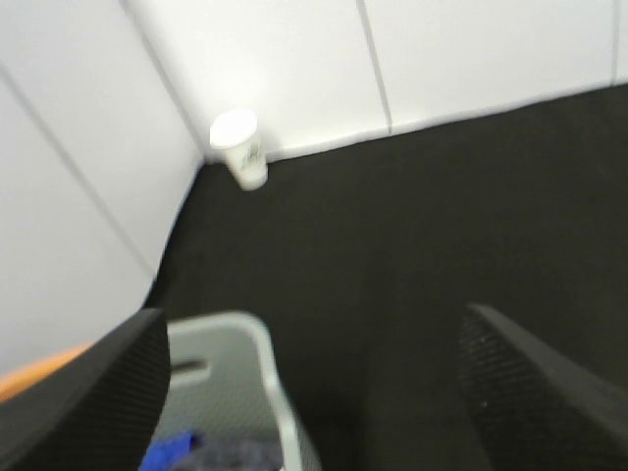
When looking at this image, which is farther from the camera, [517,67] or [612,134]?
[517,67]

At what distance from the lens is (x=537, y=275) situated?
0.569m

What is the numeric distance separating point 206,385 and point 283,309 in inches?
8.39

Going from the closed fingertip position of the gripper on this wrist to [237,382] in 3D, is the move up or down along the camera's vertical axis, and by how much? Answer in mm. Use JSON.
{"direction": "down", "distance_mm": 118}

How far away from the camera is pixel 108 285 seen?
635 millimetres

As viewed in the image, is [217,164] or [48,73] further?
[217,164]

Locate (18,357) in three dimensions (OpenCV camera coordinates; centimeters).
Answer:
(-29.7, 14.5, 49.4)

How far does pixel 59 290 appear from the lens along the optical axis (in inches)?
21.90

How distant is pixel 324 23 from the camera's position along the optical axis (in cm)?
84.3

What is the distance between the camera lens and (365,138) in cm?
93.7

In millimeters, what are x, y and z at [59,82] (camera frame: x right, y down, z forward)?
(-321, -167, 622)

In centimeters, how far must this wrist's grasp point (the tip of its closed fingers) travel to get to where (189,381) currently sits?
35.7

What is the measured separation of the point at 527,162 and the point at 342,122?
35.9 cm

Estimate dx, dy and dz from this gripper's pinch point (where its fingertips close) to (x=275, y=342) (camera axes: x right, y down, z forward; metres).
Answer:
(-0.046, 0.128, 0.482)

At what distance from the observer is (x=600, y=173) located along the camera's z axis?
672 mm

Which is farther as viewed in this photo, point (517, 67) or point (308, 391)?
point (517, 67)

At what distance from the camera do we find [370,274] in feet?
2.124

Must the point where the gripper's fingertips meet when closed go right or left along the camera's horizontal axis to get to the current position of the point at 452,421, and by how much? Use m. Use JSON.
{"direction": "right", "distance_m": 0.135}

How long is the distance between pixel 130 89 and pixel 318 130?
14.21 inches

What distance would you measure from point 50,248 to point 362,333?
0.372 metres

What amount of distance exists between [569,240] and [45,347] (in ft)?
2.016

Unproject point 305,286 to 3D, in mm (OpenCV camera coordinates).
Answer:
(-9, 99, 667)

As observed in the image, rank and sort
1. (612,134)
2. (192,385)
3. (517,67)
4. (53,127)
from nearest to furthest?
1. (192,385)
2. (53,127)
3. (612,134)
4. (517,67)

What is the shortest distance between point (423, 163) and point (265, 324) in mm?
385

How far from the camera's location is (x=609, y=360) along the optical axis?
1.533ft

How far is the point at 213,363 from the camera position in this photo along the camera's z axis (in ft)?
1.384

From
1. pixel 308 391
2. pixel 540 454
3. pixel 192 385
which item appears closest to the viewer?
pixel 540 454
